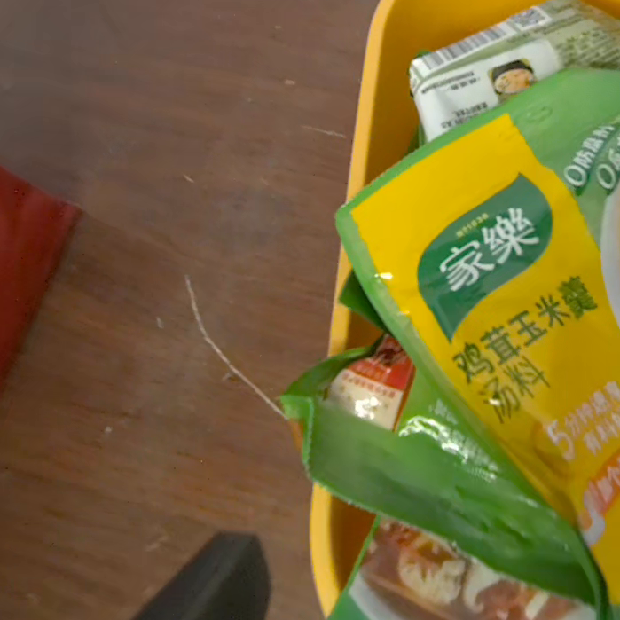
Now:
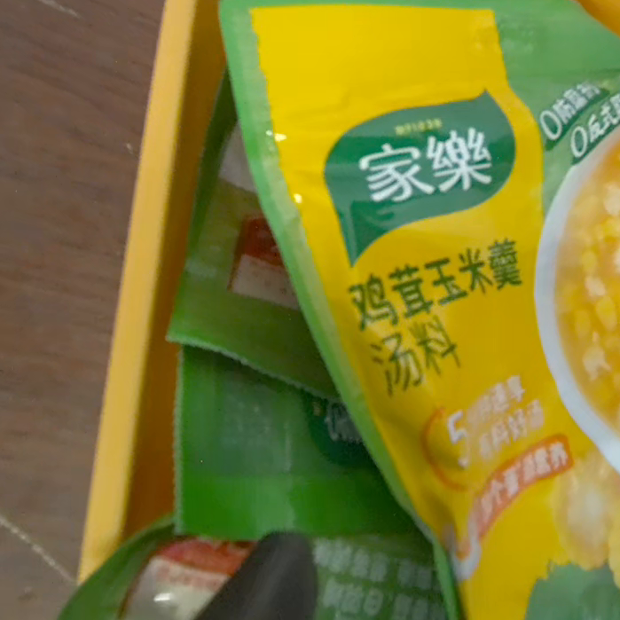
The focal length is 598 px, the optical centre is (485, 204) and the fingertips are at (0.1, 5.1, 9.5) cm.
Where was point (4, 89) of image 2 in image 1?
[309, 186]
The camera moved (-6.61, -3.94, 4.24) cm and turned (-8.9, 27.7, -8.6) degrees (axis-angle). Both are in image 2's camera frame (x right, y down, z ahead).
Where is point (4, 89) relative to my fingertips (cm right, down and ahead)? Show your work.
Match in image 1: (309, 186)
Lens distortion: small
With the camera's turn undone = (309, 186) rotated by (8.9, -27.7, 8.6) degrees = (-89, 4)
Parallax in x = -89 − 4 = -93 px
Pixels from centre = -89 − 485 = -574 px
Depth = (focal length × move right − pixels from centre × move ahead) ÷ parallax = (598 × (-6.61) − (-574) × 4.24) ÷ (-93) = (-3952.78 − (-2433.76)) ÷ (-93) = -1519.02 ÷ (-93) = 16.3 cm
Right of the camera ≈ -13.2 cm
Down from the camera ≈ -2.9 cm
From the fingertips = (right, down, depth) − fingertips = (-13.2, -2.9, 16.3) − (0.1, 5.1, 9.5) = (-13.3, -8.0, 6.8) cm
Is that point where the fingertips would close? no
